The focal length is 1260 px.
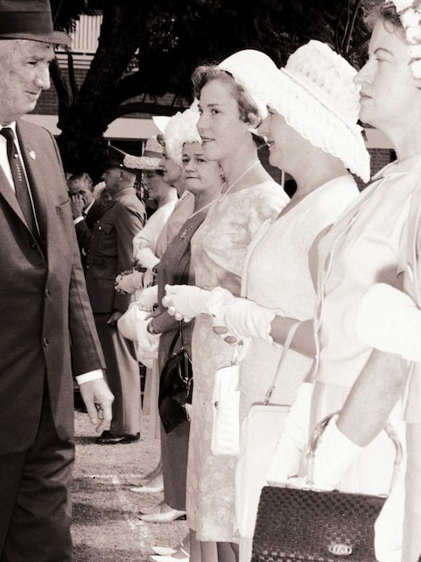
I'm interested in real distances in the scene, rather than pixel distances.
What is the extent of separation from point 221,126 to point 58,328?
134 cm

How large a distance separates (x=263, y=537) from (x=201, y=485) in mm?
2625

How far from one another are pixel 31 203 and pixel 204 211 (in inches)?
63.7

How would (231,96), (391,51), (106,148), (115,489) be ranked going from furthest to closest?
1. (106,148)
2. (115,489)
3. (231,96)
4. (391,51)

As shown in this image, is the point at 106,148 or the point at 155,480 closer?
the point at 155,480

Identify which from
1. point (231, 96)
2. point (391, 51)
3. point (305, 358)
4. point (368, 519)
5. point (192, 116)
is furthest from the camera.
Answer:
point (192, 116)

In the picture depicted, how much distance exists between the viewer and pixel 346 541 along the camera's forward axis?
212cm

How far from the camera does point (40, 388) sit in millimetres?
3682

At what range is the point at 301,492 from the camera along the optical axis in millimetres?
2152

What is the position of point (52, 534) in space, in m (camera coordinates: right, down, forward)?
(-0.47, 0.75, 3.77)

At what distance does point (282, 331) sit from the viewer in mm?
3494

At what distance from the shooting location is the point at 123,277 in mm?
8717

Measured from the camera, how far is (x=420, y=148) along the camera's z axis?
116 inches

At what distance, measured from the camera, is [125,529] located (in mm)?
7034

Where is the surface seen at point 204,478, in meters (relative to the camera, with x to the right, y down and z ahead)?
(-0.02, 0.74, 4.73)

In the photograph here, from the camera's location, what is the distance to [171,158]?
7.44m

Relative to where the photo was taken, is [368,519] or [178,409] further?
[178,409]

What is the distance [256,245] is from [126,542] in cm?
332

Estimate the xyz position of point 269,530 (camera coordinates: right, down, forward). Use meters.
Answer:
(0.10, 0.42, 2.13)

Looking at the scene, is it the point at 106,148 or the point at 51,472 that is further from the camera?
the point at 106,148

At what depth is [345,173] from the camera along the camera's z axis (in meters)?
3.88

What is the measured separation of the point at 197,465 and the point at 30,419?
130cm

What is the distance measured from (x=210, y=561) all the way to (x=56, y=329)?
2.03 metres
